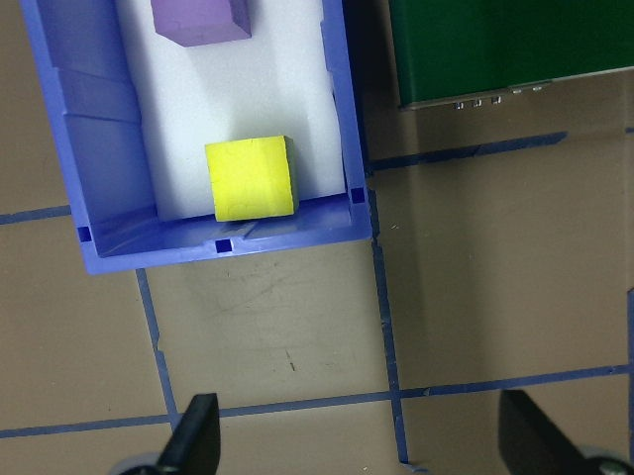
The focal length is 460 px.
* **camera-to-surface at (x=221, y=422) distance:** 497 millimetres.
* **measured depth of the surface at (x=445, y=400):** 473 millimetres.
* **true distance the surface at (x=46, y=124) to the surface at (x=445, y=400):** 483 millimetres.
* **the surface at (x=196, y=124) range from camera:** 399 millimetres.
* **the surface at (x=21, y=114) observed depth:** 440 millimetres.
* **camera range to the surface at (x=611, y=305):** 442 millimetres.
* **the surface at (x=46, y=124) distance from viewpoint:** 441 millimetres.
